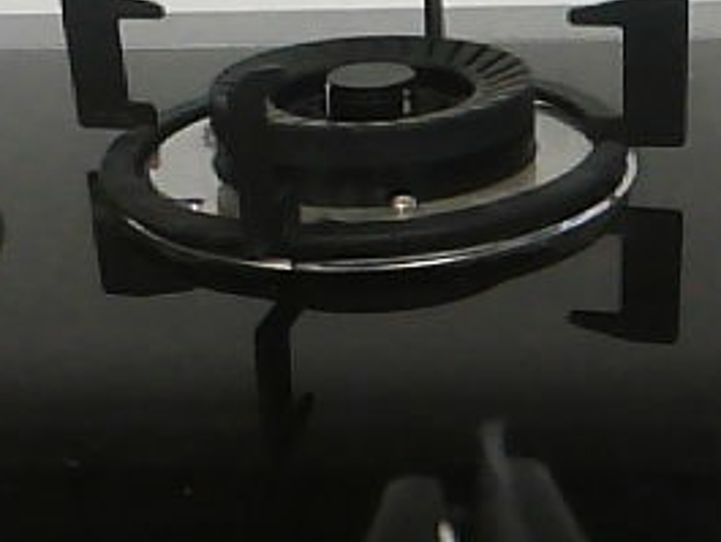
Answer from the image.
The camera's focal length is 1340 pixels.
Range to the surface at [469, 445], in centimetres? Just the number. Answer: 30.1
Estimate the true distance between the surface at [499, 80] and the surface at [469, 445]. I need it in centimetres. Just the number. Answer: 18.5
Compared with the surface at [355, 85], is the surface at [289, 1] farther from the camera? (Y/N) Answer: Y
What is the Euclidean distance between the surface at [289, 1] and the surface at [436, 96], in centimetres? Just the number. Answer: 28.0
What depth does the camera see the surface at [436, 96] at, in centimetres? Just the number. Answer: 47.1
